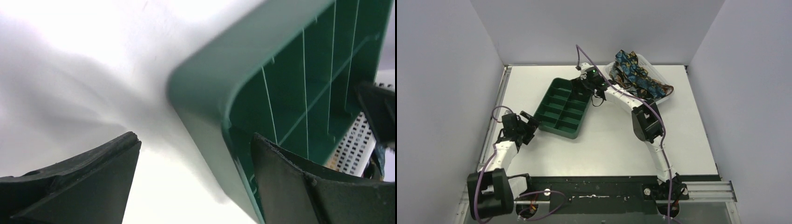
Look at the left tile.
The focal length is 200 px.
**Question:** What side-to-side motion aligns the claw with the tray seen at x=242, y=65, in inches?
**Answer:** It comes to 1.3 inches right.

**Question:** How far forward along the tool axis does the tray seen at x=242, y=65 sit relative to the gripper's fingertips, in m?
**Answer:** 0.027 metres.

